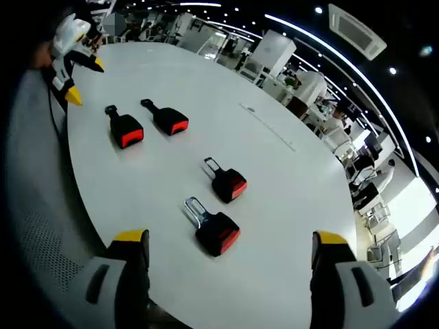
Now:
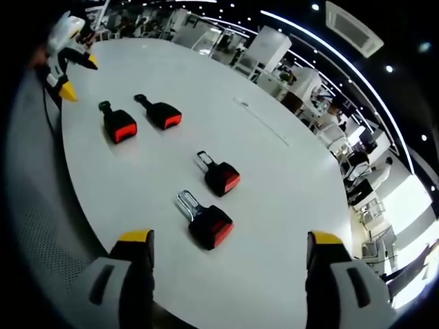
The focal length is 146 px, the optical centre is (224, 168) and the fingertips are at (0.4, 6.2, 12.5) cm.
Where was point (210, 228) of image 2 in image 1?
[217, 235]
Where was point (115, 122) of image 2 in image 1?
[121, 127]
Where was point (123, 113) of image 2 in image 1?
[130, 118]
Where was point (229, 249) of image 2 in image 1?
[236, 256]
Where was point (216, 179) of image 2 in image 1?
[223, 185]
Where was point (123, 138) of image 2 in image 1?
[130, 143]
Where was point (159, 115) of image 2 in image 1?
[166, 120]
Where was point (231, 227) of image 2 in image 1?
[238, 233]
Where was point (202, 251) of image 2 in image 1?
[208, 257]
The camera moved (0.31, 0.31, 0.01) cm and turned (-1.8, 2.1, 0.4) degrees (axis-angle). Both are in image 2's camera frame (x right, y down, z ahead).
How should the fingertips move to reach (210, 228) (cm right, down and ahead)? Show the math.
Match in image 1: (217, 235)
Lens distortion: small
Corrected for the turn = (217, 235) rotated by (1.8, -2.1, -0.4) degrees = (212, 230)
Shift in x = 212 - 210 = 2 px, too small to triangulate
Depth ≈ 17.7 cm
Right of the camera ≈ -1.8 cm
Down from the camera ≈ 7.7 cm
Offset = (right, down, depth) - fingertips = (-1.8, 7.7, 17.7) - (0.4, 6.2, 12.5) = (-2.2, 1.5, 5.2) cm
Between the fingers? no
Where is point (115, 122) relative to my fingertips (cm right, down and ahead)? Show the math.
Match in image 1: (121, 127)
Lens distortion: too large to triangulate
Depth ≈ 18.4 cm
Right of the camera ≈ -18.2 cm
Down from the camera ≈ -7.6 cm
Offset = (right, down, depth) - fingertips = (-18.2, -7.6, 18.4) - (0.4, 6.2, 12.5) = (-18.6, -13.8, 5.9) cm
Between the fingers? no
